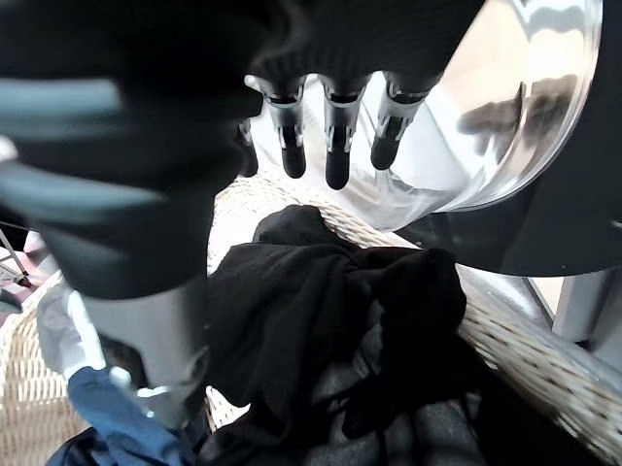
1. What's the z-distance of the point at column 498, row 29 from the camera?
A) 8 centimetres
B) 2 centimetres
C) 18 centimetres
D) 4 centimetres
C
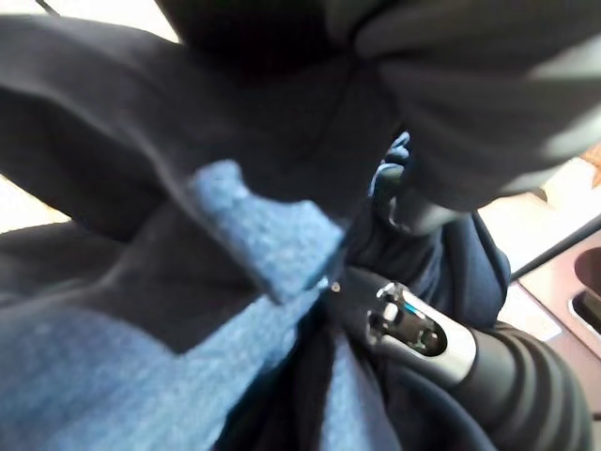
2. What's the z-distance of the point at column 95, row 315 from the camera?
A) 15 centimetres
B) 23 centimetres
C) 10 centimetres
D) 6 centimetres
D
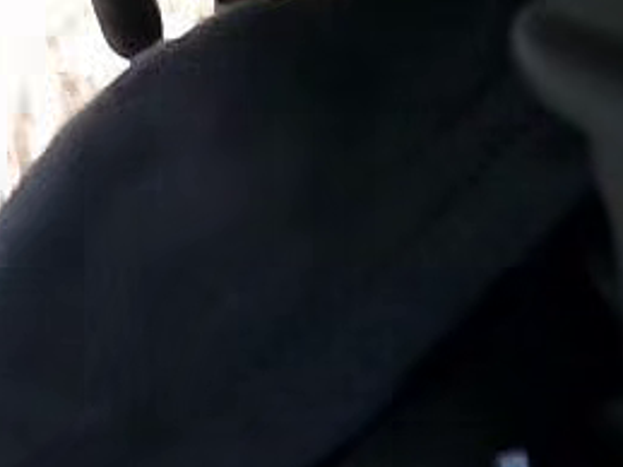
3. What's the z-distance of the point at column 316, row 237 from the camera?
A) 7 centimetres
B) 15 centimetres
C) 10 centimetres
C
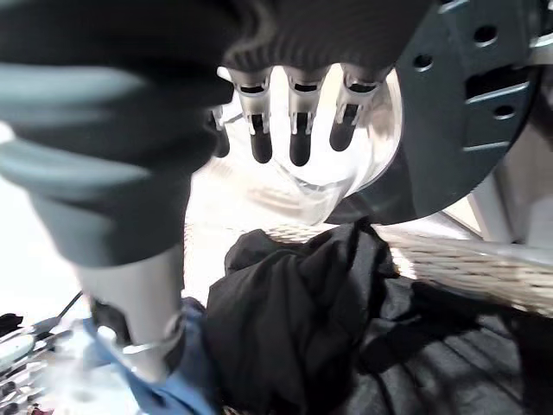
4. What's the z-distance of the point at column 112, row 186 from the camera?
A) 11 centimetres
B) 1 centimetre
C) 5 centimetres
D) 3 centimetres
C
